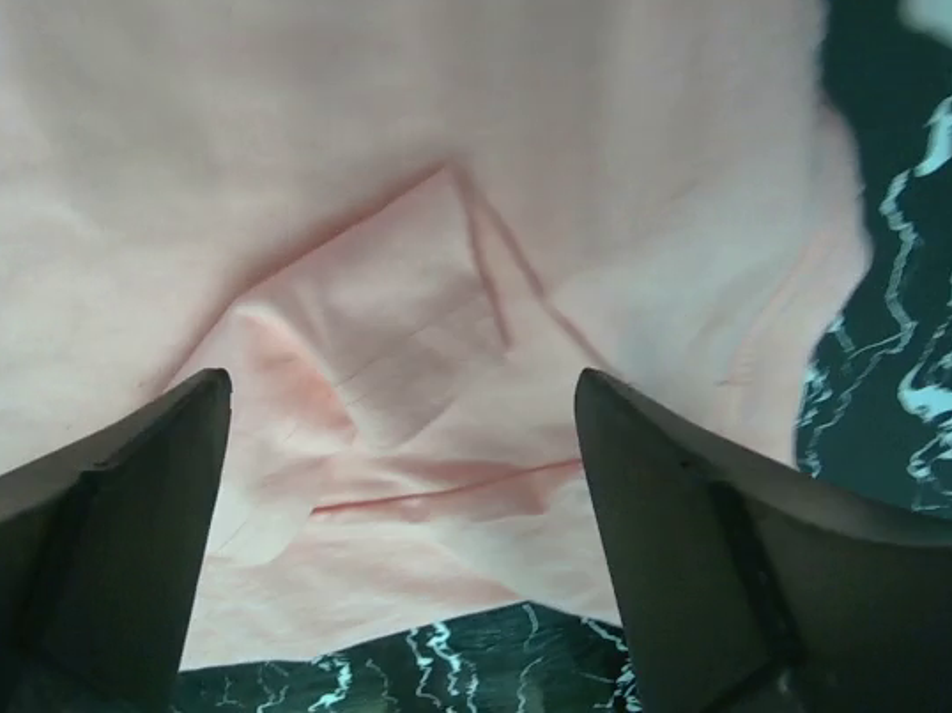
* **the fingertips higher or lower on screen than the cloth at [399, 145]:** lower
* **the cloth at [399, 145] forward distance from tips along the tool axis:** 2.5 inches
